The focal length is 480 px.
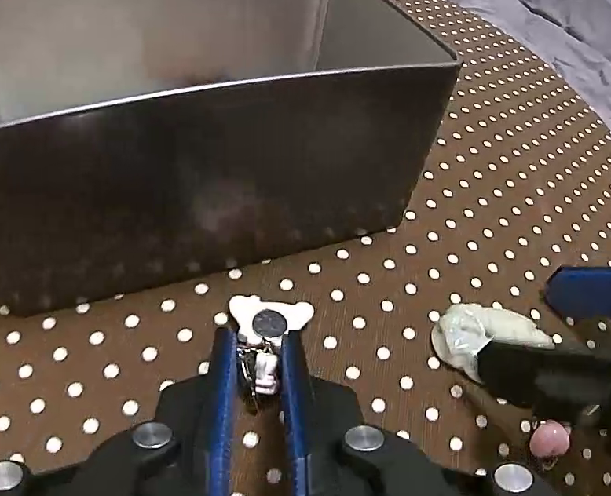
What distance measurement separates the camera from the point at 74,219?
0.108 metres

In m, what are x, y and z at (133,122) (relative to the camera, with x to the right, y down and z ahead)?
(-0.036, -0.026, 0.095)

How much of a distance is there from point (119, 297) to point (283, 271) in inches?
2.03

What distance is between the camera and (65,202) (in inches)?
4.05

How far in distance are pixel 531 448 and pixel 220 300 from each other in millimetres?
104

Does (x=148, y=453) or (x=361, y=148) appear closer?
(x=148, y=453)

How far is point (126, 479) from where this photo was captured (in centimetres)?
6.6

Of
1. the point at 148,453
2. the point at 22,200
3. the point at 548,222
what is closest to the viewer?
the point at 148,453

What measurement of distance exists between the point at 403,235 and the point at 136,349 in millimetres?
99

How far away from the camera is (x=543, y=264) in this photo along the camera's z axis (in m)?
0.176

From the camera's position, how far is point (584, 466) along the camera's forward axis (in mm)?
123

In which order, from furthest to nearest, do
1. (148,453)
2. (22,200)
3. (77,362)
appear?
(77,362) > (22,200) > (148,453)

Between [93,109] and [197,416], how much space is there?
0.064 meters

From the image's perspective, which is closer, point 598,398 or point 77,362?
point 598,398

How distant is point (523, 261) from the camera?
0.174 m

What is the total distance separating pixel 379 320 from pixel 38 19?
0.516ft

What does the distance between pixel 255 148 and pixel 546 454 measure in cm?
11.8

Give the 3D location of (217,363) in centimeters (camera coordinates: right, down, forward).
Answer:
(-1.9, 2.5, 10.1)

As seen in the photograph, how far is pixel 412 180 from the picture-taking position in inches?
6.19

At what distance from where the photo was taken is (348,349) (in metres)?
0.139

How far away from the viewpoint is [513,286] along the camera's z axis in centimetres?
16.6

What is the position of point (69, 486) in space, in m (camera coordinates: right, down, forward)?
(-0.038, 0.040, 0.066)

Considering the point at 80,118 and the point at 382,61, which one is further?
the point at 382,61
